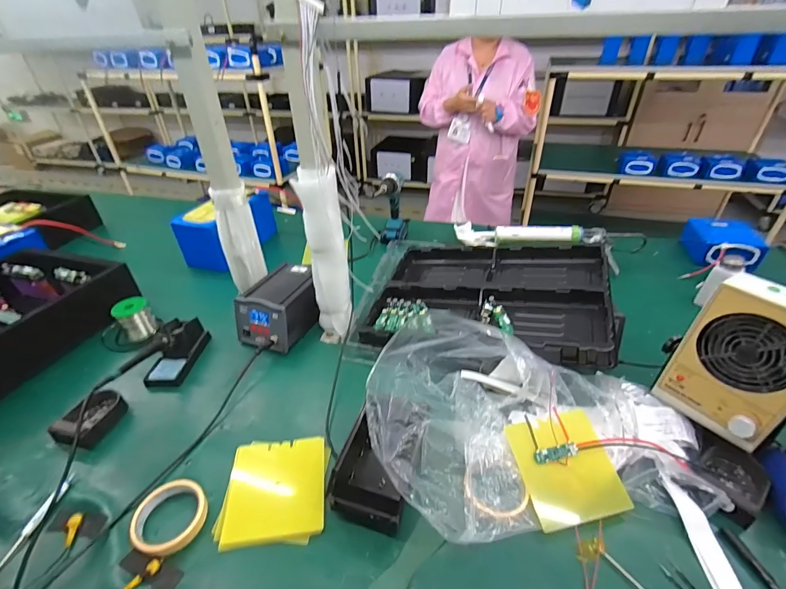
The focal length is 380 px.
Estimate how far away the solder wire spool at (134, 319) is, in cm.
88.3
